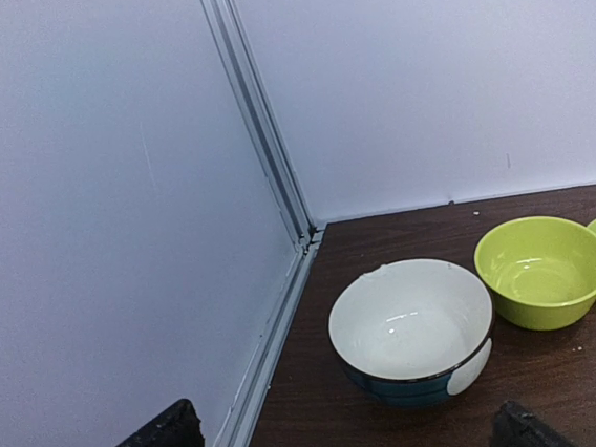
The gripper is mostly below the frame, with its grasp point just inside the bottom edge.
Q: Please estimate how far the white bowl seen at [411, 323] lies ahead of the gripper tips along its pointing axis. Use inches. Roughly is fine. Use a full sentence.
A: To be level with the white bowl seen at [411, 323], the gripper must still advance 6 inches.
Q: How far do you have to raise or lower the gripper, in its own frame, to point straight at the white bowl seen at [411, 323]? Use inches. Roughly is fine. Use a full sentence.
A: The TCP, moving up or down in the gripper frame to center on the white bowl seen at [411, 323], needs to go 3 inches down.
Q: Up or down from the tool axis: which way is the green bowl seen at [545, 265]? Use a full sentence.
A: For pointing at the green bowl seen at [545, 265], the required vertical shift in the end effector's frame is down.
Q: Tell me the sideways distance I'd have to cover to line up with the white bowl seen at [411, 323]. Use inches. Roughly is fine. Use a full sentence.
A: The left/right gap between the gripper fingers and the white bowl seen at [411, 323] measures 2 inches right.
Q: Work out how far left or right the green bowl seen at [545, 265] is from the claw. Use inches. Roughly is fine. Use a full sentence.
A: The lateral shift required before the jaws line up with the green bowl seen at [545, 265] is 7 inches right.
